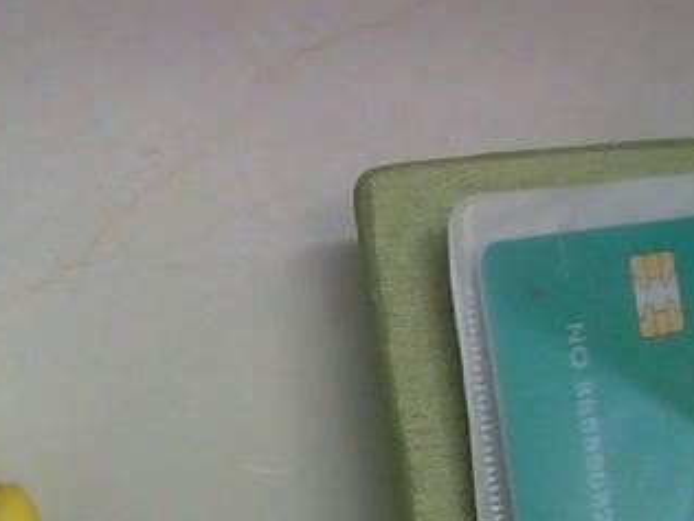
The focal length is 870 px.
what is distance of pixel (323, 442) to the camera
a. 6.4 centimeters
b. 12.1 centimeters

b

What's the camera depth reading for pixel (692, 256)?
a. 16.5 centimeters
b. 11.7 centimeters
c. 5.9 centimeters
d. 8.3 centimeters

b

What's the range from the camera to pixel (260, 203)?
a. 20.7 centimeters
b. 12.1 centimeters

b

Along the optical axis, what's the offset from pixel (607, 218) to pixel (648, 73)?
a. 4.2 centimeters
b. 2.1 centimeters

b

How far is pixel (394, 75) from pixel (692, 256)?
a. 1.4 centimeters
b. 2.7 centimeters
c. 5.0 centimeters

c

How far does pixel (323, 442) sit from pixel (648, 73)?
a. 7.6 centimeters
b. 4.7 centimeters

a

